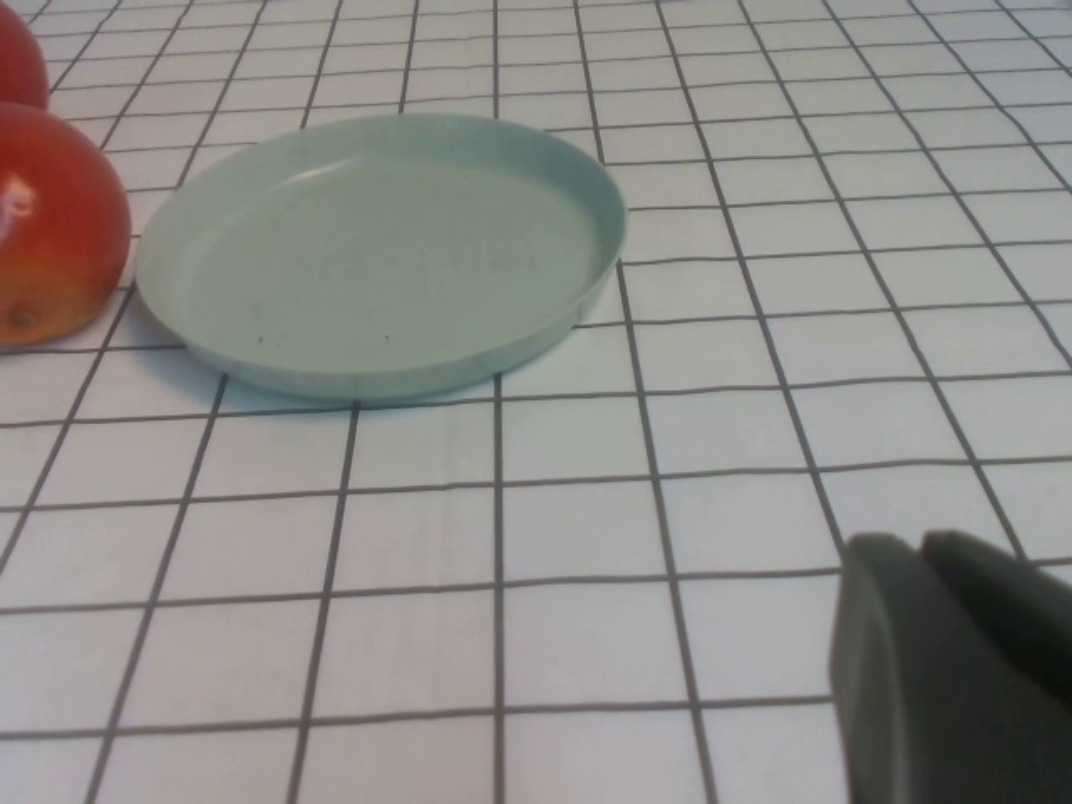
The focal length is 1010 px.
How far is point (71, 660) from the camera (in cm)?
28.4
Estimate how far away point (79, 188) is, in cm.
36.6
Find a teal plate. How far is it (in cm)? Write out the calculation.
Location: (374, 258)
Opposite edges: (137, 268), (619, 248)
Apparent size = √((619 - 137)² + (268 - 248)²) = 482 px
Real size ≈ 18.8 cm
Distance = focal length × real size / apparent size = 1010 × 18.8 / 482 = 39.4 cm
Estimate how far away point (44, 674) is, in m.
0.281
